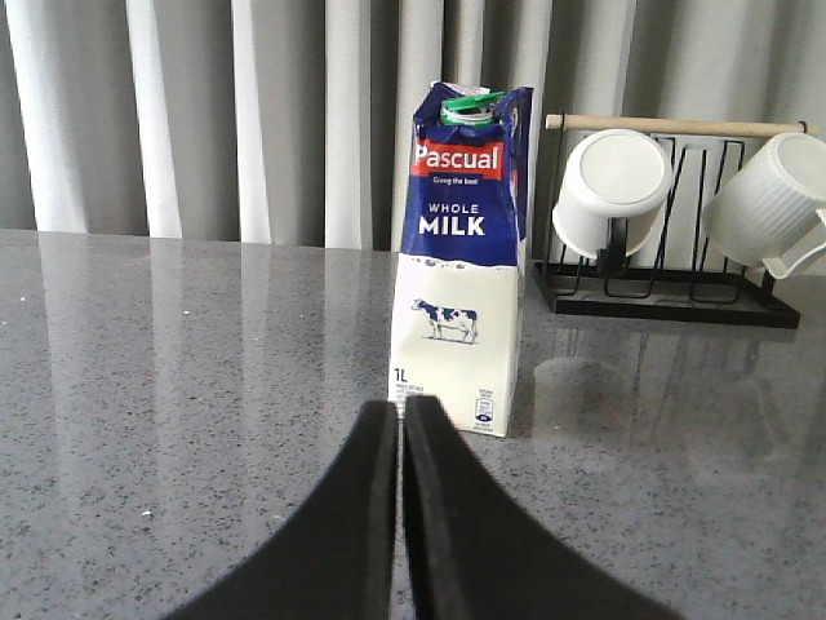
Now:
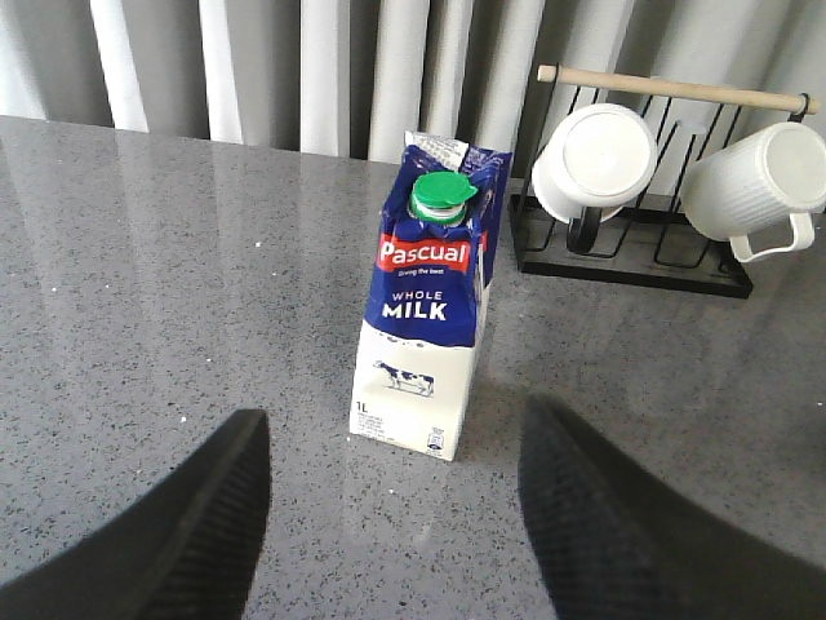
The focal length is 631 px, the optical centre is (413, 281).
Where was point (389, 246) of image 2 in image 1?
[422, 149]
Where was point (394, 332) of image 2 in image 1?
[432, 253]
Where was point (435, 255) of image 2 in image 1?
[468, 163]
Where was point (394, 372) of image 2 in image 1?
[434, 312]
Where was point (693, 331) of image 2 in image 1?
[747, 348]
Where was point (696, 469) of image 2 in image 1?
[786, 443]
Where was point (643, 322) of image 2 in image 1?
[691, 343]
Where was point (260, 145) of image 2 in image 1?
[288, 244]
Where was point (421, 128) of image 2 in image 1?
hidden
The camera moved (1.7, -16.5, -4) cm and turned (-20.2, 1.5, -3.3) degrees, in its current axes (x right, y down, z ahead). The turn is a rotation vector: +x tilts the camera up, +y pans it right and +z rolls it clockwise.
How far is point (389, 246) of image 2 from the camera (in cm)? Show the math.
Same point in image 1: (422, 149)
Lens distortion: small
Corrected for the turn = (422, 149) rotated by (20.2, -1.5, 3.3) degrees = (421, -113)
Disparity in y = -113 − 246 = -359 px
Pixels from centre = -113 − 281 = -394 px
Depth = (focal length × move down − pixels from centre × move ahead) ÷ disparity = (631 × (-16.5) − (-394) × (-4)) ÷ (-359) = (-10411.5 − 1576) ÷ (-359) = -11987.5 ÷ (-359) = 33.4 cm
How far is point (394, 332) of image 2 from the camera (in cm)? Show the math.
Same point in image 1: (432, 253)
Lens distortion: small
Corrected for the turn = (432, 253) rotated by (20.2, -1.5, 3.3) degrees = (425, 18)
Disparity in y = 18 − 332 = -314 px
Pixels from centre = 18 − 281 = -263 px
Depth = (focal length × move down − pixels from centre × move ahead) ÷ disparity = (631 × (-16.5) − (-263) × (-4)) ÷ (-314) = (-10411.5 − 1052) ÷ (-314) = -11463.5 ÷ (-314) = 36.5 cm
